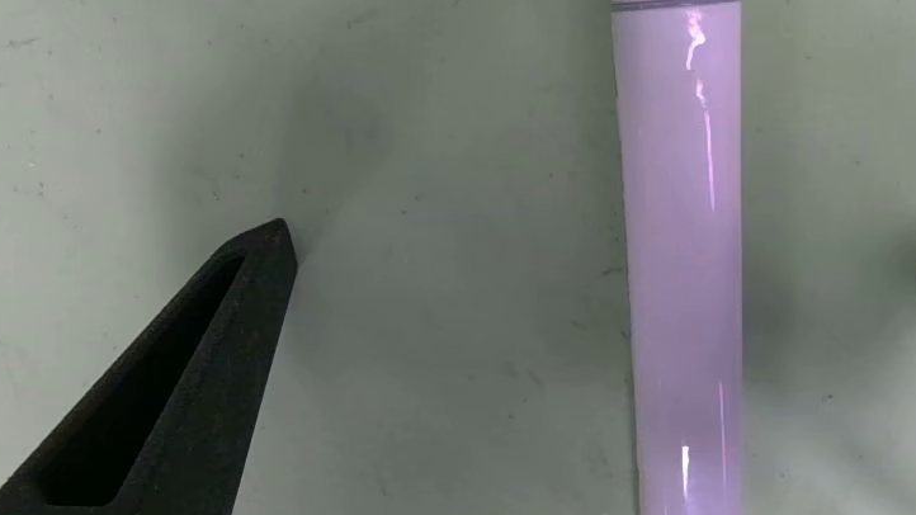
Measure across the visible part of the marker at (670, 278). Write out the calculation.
True size ≈ 1.5 cm
Edge pixels: (627, 279), (741, 278)
Size in the image = √((741 - 627)² + (279 - 278)²) = 114 px
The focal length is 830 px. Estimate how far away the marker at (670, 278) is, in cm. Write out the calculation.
Distance = focal length · true size / size in the image = 830 · 1.5 / 114 = 10.9 cm
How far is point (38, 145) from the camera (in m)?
0.105
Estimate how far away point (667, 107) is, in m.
0.096
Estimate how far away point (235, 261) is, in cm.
10.1
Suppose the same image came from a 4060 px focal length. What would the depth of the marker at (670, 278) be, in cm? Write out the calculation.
Distance = focal length · true size / size in the image = 4060 · 1.5 / 114 = 53.4 cm
